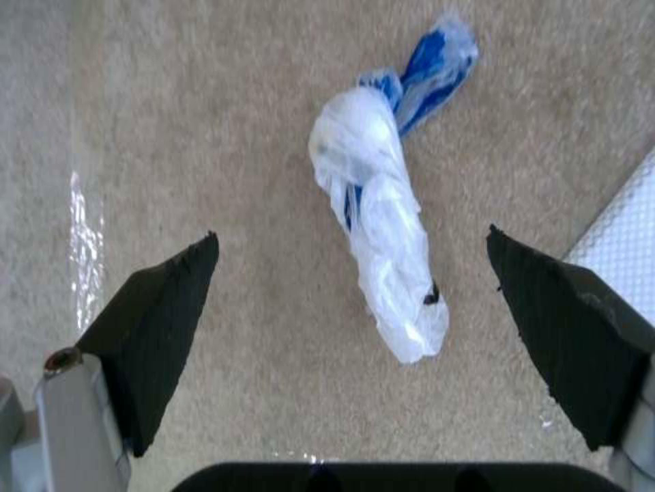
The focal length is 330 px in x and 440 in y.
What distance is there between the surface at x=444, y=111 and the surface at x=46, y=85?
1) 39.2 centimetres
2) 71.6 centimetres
1

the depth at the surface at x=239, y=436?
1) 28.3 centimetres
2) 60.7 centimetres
1

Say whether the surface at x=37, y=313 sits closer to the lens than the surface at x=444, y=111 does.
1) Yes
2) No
2

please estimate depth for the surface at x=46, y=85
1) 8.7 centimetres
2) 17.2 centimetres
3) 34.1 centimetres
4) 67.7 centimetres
3

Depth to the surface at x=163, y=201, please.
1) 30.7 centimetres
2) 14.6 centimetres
1

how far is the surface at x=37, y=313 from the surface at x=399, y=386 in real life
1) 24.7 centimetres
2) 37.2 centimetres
2

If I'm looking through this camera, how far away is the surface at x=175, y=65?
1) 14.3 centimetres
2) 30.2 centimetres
2

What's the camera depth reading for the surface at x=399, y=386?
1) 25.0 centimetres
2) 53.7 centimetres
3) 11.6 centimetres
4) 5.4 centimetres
1

